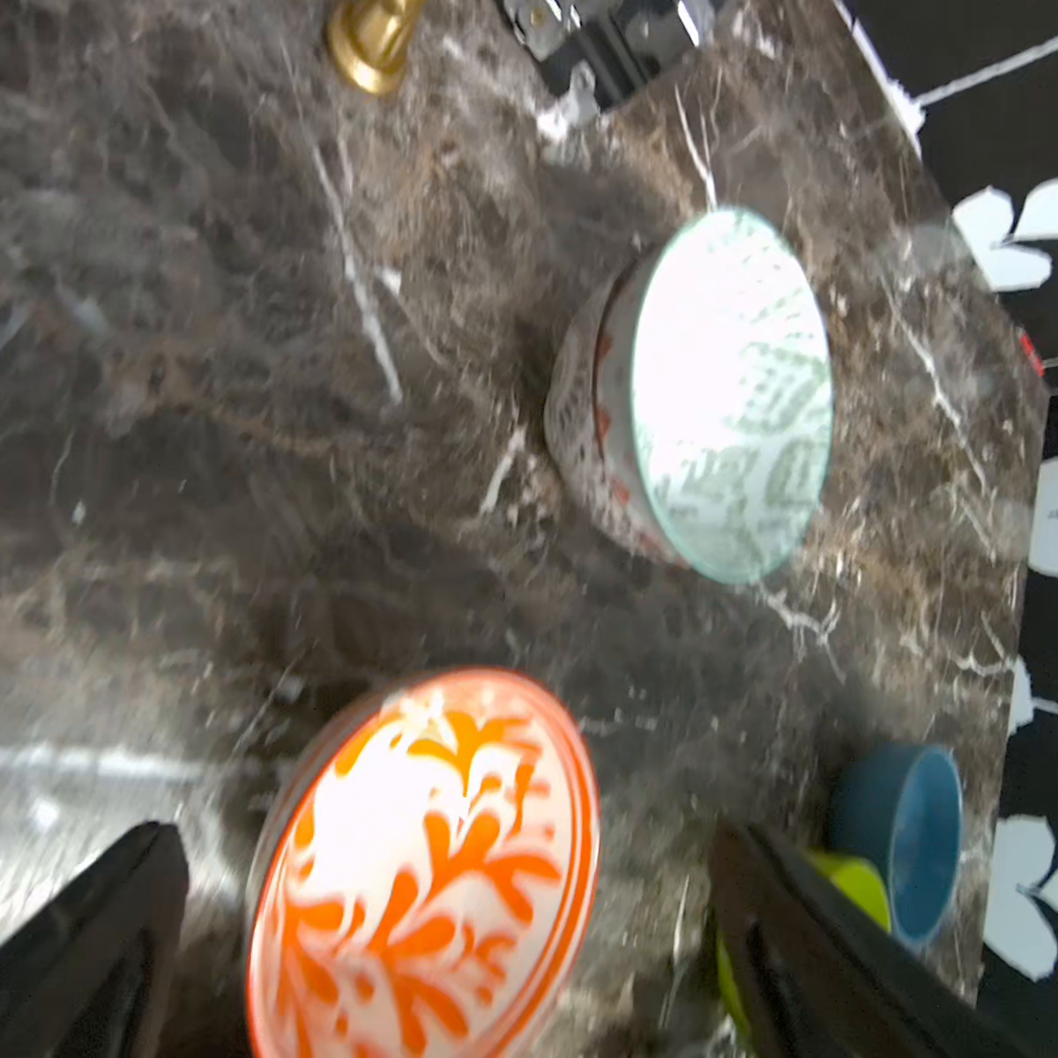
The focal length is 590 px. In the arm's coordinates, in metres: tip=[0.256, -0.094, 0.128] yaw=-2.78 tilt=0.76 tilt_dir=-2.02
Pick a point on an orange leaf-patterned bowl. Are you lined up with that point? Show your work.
Orange leaf-patterned bowl: at (430, 839)
Where the gripper would land if lowered vertically: (323, 750)
Gap right in the image ≈ 0.055 m
Gap up in the image ≈ -0.051 m
Image right, in the arm's axes = (cos(yaw), sin(yaw)) = (cos(-2.78), sin(-2.78)) = (-0.935, -0.354)
Image up, in the arm's axes = (-sin(yaw), cos(yaw)) = (0.354, -0.935)
Move = gap right × image right + gap up × image up = 0.055 × (-0.935, -0.354) + (-0.051) × (0.354, -0.935) = (-0.069, 0.028) m
Goal = tip + move = (0.256, -0.094) + (-0.069, 0.028) = (0.187, -0.066) m
Length of the move = √((-0.069)² + 0.028²) = 0.074 m
Lined up (within 0.02 m)? 0.074 ≥ 0.02, so no
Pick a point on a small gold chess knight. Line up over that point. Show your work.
Small gold chess knight: at (371, 56)
Where the gripper would land if lowered vertically: (323, 750)
Gap right in the image ≈ 0.033 m
Gap up in the image ≈ 0.193 m
Image right, in the arm's axes = (cos(yaw), sin(yaw)) = (cos(-2.78), sin(-2.78)) = (-0.935, -0.354)
Image up, in the arm's axes = (-sin(yaw), cos(yaw)) = (0.354, -0.935)
Move = gap right × image right + gap up × image up = 0.033 × (-0.935, -0.354) + 0.193 × (0.354, -0.935) = (0.037, -0.192) m
Goal = tip + move = (0.256, -0.094) + (0.037, -0.192) = (0.293, -0.286) m
Length of the move = √(0.037² + (-0.192)²) = 0.196 m
Lined up before the move (within 0.02 m)? 0.196 ≥ 0.02, so no
